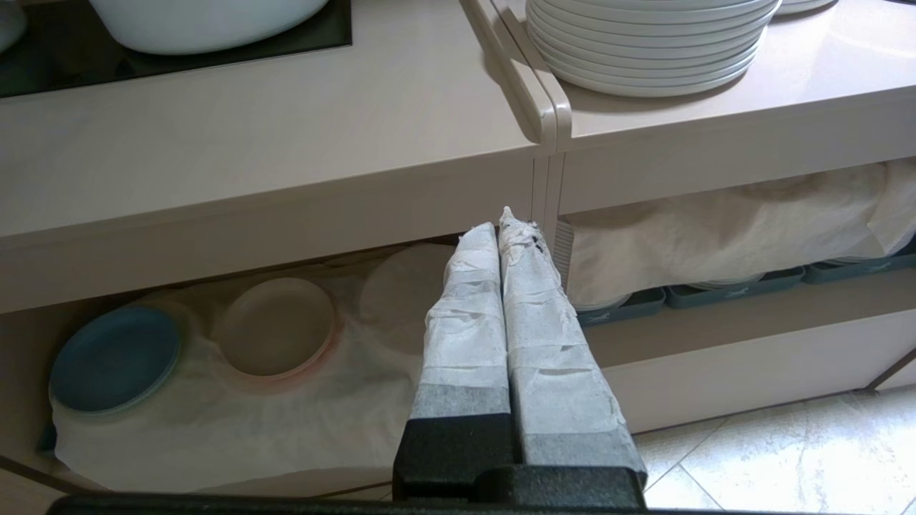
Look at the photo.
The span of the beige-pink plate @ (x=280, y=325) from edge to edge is 0.191 meters.
